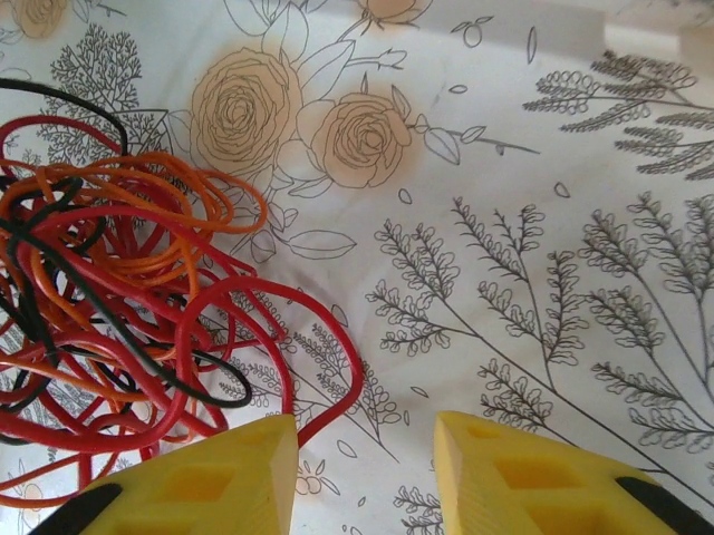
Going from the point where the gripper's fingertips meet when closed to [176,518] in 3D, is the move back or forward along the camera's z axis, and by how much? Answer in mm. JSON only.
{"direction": "back", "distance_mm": 35}

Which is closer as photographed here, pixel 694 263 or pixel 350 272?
pixel 694 263

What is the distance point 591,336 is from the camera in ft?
0.324

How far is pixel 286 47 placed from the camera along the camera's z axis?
0.127 meters

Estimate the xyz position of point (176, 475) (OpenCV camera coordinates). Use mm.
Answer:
(-29, 33, 69)

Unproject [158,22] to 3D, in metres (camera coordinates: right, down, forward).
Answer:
(-0.068, -0.082, 0.144)

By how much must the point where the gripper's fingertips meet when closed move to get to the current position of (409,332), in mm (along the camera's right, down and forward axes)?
(12, -19, 20)

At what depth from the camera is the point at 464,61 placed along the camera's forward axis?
109mm

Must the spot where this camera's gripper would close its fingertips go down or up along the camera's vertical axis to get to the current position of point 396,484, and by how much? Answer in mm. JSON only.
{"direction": "down", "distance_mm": 22}

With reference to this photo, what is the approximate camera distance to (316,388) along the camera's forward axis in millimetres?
123

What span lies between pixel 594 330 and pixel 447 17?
0.085 meters

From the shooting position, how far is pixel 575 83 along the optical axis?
0.100 meters

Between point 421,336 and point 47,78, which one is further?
point 47,78

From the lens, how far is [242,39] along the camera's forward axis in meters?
0.133

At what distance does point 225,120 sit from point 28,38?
4.05 inches

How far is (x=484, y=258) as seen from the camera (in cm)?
10.7

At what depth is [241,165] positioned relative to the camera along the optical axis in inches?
5.22

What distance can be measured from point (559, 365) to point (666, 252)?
0.034 meters

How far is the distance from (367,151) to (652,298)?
0.252ft

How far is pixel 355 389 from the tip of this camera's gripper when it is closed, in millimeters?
25

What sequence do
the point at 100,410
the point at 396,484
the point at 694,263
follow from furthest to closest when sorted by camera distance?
the point at 100,410, the point at 396,484, the point at 694,263

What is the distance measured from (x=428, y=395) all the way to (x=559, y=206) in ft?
0.185

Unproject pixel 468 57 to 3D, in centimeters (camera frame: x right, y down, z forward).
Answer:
(2.7, -5.3, 10.9)

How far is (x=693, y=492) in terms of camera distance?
92mm

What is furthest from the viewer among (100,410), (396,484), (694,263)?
(100,410)

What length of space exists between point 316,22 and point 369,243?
0.066 meters

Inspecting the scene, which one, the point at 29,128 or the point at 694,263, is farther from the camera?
the point at 29,128
